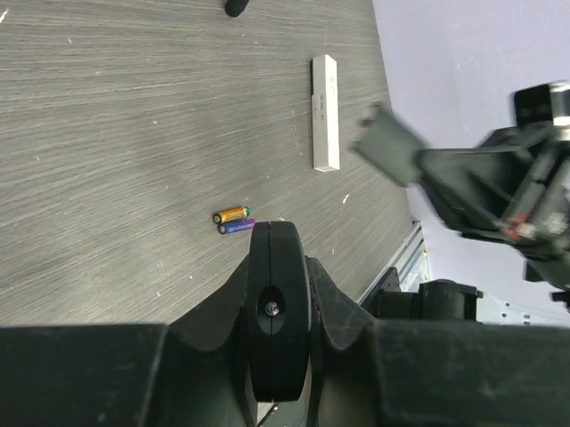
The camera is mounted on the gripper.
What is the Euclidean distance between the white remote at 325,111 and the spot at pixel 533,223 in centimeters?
29 cm
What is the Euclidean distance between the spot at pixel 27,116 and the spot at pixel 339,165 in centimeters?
41 cm
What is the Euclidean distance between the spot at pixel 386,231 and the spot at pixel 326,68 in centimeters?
32 cm
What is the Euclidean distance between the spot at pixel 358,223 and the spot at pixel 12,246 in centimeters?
47 cm
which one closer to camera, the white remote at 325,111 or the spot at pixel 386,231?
the white remote at 325,111
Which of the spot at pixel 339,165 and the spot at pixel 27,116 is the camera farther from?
the spot at pixel 339,165
